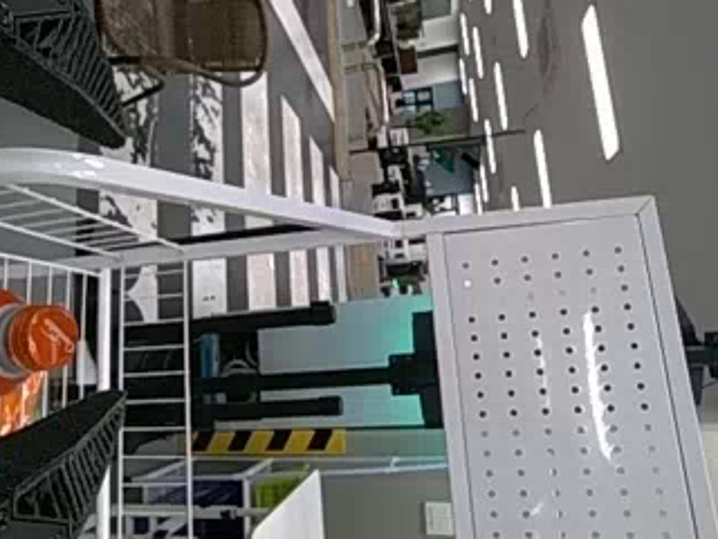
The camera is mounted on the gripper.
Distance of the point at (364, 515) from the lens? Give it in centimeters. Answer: 203.1 centimeters
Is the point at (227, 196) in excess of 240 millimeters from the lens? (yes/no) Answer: yes
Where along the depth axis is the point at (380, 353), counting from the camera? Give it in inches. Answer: 85.9 inches
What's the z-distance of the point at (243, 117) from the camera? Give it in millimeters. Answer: 3613 millimeters
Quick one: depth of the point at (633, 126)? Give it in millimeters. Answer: 3744 millimeters
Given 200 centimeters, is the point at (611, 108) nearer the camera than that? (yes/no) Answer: no
